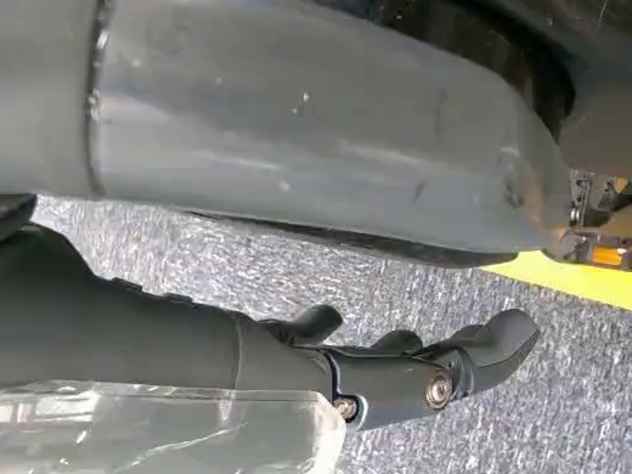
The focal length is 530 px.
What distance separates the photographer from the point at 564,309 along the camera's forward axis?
660 mm

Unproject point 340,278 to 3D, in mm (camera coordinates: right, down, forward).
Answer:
(45, 72, 903)

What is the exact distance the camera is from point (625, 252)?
1.946 ft

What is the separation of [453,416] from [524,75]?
2.343 feet

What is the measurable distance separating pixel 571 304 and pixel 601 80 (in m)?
0.62

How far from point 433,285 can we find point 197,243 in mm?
572

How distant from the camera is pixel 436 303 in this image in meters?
0.78

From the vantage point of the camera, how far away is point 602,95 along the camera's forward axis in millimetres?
116

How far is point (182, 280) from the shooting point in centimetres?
117.8

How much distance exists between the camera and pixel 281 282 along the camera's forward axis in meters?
0.99

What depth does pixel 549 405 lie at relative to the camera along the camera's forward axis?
2.137ft

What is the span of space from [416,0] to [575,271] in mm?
656

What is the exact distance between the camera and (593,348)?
0.63 m

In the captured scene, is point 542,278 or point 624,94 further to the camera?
point 542,278

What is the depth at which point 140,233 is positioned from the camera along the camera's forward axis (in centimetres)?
131.1

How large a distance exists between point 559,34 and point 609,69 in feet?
0.06

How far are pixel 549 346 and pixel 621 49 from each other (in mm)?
642

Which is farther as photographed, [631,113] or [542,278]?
[542,278]

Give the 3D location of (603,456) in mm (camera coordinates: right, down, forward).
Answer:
(353, 272, 600)

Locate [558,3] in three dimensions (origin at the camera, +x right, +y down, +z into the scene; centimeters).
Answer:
(4.6, -4.5, 9.4)
